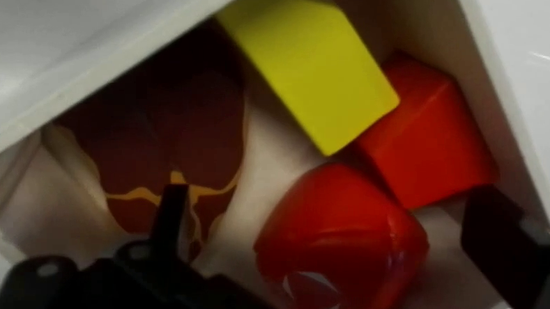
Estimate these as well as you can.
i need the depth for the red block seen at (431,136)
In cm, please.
It's roughly 16.1 cm from the lens.

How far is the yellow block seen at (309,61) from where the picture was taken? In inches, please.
It's roughly 5.9 in from the lens.

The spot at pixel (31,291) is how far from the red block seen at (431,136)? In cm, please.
It's about 11.9 cm.

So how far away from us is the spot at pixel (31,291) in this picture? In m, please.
0.097 m from the camera.

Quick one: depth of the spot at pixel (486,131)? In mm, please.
Estimated at 159 mm.

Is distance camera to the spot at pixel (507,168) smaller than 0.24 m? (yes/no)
yes

